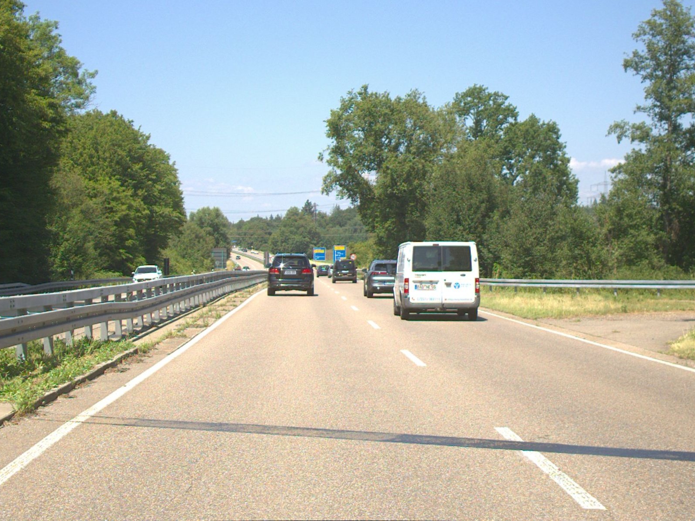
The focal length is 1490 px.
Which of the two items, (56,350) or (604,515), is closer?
(604,515)

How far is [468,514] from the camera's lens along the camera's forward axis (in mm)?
8646

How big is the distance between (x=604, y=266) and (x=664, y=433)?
6215 centimetres

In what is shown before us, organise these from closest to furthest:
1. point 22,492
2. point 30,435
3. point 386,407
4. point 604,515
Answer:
point 604,515, point 22,492, point 30,435, point 386,407

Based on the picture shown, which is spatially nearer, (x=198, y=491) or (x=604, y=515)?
(x=604, y=515)

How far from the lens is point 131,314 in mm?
25994

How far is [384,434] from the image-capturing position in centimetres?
1260

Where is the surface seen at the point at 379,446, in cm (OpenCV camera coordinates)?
(25, 146, 1173)

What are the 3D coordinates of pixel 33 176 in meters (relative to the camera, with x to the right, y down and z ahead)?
(-16.01, -4.27, 75.68)

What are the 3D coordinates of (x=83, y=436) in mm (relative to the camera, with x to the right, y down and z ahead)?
(-2193, 1447, 12316)

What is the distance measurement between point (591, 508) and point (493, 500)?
2.04ft

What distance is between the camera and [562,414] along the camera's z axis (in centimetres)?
1442

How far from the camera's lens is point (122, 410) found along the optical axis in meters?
14.5

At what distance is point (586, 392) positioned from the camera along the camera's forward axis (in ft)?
55.9

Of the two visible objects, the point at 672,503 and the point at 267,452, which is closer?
the point at 672,503

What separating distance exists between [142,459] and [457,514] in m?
3.12

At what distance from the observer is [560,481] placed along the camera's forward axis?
32.7ft

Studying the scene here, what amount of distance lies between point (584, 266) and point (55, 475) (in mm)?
65857

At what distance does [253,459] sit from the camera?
10.9 m

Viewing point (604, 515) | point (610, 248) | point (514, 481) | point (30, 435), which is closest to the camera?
point (604, 515)

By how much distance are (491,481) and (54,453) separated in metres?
3.41

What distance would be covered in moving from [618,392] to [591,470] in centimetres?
659

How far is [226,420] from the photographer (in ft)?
44.3
